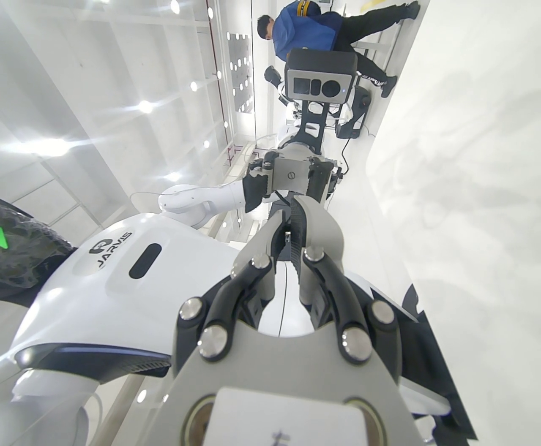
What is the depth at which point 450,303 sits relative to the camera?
0.250 metres

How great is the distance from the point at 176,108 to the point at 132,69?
100.2 cm

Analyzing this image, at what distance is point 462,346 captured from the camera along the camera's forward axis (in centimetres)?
22.7

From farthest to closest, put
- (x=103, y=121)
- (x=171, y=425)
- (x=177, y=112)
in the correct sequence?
(x=177, y=112) > (x=103, y=121) > (x=171, y=425)

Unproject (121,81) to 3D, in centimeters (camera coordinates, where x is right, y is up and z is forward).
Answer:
(-283.6, 218.7, 324.0)

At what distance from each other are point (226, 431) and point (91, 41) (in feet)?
15.514

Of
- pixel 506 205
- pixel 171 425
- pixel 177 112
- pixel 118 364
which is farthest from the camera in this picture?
pixel 177 112

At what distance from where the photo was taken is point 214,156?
19.079 feet

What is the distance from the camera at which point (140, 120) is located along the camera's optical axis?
3.614 metres

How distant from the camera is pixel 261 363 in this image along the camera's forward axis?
5.6cm

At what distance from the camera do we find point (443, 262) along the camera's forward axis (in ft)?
0.888

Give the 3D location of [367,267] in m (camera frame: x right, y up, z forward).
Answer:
(0.949, -0.695, 2.218)

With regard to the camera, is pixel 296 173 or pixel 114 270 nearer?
pixel 296 173

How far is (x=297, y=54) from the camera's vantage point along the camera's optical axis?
18.6cm

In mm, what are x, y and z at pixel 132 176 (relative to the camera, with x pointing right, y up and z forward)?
(-3012, 628, 3681)

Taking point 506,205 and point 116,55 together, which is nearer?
point 506,205

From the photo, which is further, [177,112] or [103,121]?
[177,112]

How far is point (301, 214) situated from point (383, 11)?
269.4 cm

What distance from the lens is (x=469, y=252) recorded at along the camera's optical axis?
0.773ft

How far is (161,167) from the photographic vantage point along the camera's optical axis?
4.211 m

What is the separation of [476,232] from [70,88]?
444.6 cm

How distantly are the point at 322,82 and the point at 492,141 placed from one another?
0.724 ft

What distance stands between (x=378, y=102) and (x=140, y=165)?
14.364ft
